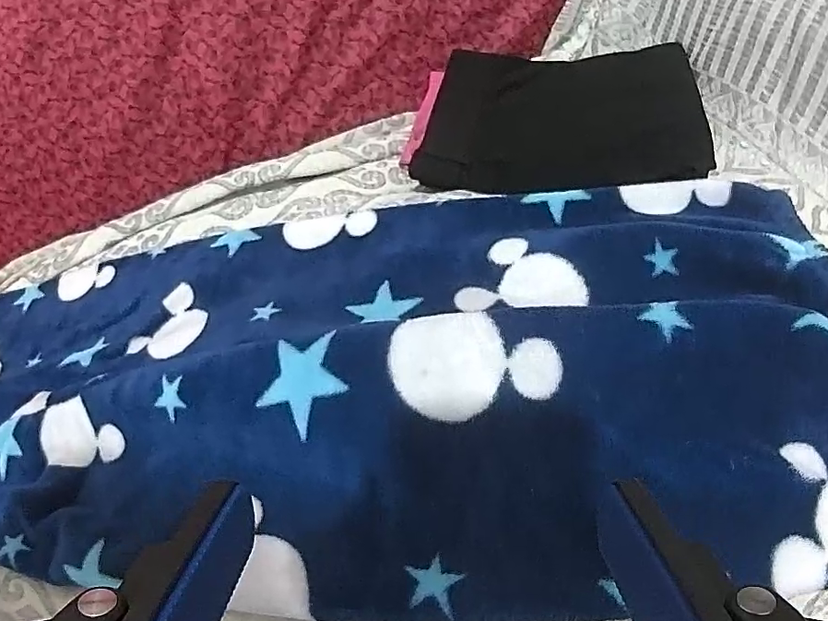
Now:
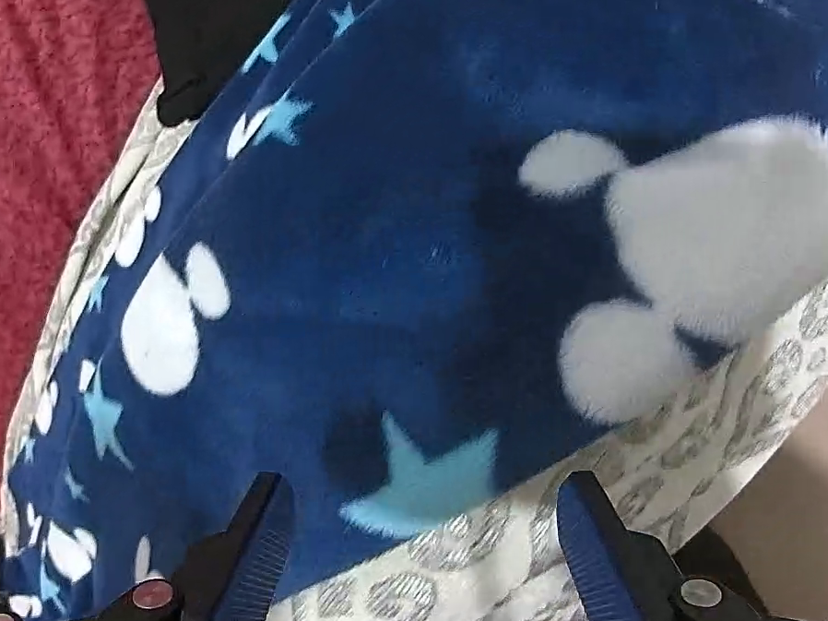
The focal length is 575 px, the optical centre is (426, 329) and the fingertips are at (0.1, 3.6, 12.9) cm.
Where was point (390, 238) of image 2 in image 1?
[703, 440]
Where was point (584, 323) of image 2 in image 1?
[790, 542]
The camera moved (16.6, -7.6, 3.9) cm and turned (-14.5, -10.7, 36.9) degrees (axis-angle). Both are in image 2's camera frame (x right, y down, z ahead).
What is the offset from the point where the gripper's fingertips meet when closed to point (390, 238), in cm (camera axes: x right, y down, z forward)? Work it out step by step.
Same point in image 1: (703, 440)
Lens distortion: too large to triangulate
Depth ≈ 16.9 cm
Right of the camera = (x − centre x) × depth ÷ focal length = (390 − 426) × 16.9 ÷ 575 = -1.1 cm
Down from the camera = (y − centre y) × depth ÷ focal length = (238 − 329) × 16.9 ÷ 575 = -2.7 cm
From the fingertips = (right, down, depth) − fingertips = (-1.1, -2.7, 16.9) − (0.1, 3.6, 12.9) = (-1.2, -6.3, 4.0) cm
If I closed now, would that point be between the fingertips? no
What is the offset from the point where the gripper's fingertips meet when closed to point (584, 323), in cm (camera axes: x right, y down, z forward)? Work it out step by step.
Same point in image 1: (790, 542)
Lens distortion: too large to triangulate
Depth ≈ 13.5 cm
Right of the camera = (x − centre x) × depth ÷ focal length = (584 − 426) × 13.5 ÷ 575 = 3.7 cm
Down from the camera = (y − centre y) × depth ÷ focal length = (323 − 329) × 13.5 ÷ 575 = -0.1 cm
From the fingertips = (right, down, depth) − fingertips = (3.7, -0.1, 13.5) − (0.1, 3.6, 12.9) = (3.6, -3.7, 0.6) cm
If I closed now, would that point be between the fingertips? no
